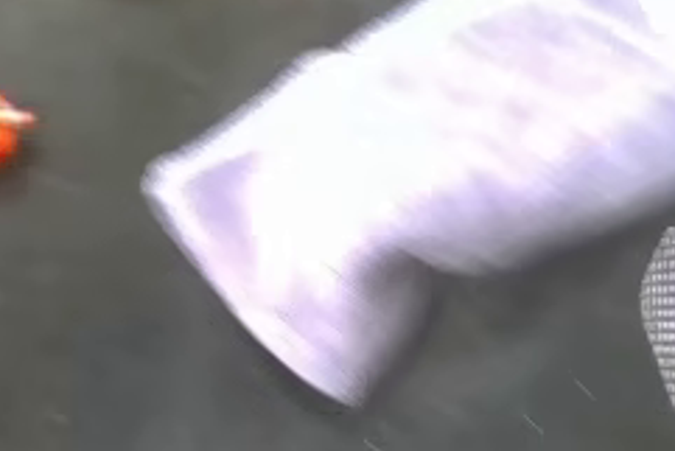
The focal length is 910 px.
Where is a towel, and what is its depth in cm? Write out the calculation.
Location: (480, 141)
Endpoints: (387, 14), (537, 257)
Size in pixels = sqrt((537 - 387)**2 + (257 - 14)**2) = 286 px
True size ~ 8.8 cm
Depth = focal length * true size / size in pixels = 910 * 8.8 / 286 = 28.0 cm
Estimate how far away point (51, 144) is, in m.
0.320
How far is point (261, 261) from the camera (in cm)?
26.7
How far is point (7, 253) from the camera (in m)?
0.309
